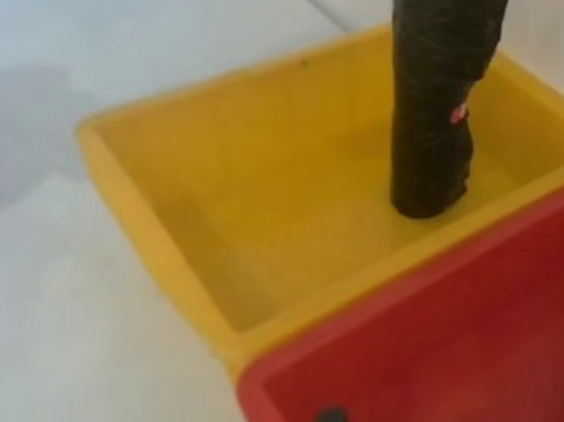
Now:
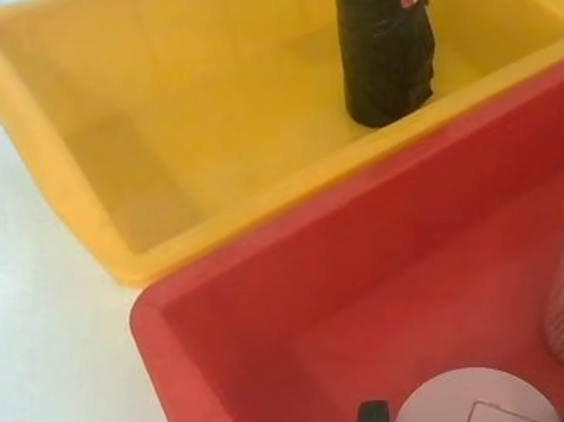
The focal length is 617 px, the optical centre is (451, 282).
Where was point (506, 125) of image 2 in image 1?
[543, 228]
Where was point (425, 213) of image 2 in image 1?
[471, 301]
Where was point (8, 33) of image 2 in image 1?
[113, 133]
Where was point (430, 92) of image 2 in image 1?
[465, 190]
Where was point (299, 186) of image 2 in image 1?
[373, 278]
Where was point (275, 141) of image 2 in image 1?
[329, 229]
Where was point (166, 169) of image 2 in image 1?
[232, 251]
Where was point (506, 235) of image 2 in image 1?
[536, 320]
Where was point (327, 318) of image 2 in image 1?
[380, 390]
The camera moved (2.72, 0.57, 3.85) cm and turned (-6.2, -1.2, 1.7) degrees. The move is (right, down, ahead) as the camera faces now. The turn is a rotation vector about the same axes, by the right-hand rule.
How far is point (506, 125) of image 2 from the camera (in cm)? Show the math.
Same point in image 1: (543, 228)
Lens distortion: small
Corrected for the turn = (543, 228) rotated by (6.2, 1.2, -1.7) degrees = (555, 157)
Parallax in x = 555 - 506 = 49 px
Pixels from centre = 555 - 451 = 104 px
Depth = (focal length * move right - pixels from centre * move ahead) / parallax = (617 * 2.72 - 104 * 3.85) / 49 = (1678.24 - 400.4) / 49 = 1277.84 / 49 = 26.1 cm
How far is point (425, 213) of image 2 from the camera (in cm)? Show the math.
Same point in image 1: (471, 301)
Lens distortion: small
Corrected for the turn = (471, 301) rotated by (6.2, 1.2, -1.7) degrees = (484, 233)
Parallax in x = 484 - 425 = 59 px
Pixels from centre = 484 - 451 = 33 px
Depth = (focal length * move right - pixels from centre * move ahead) / parallax = (617 * 2.72 - 33 * 3.85) / 59 = (1678.24 - 127.05) / 59 = 1551.19 / 59 = 26.3 cm
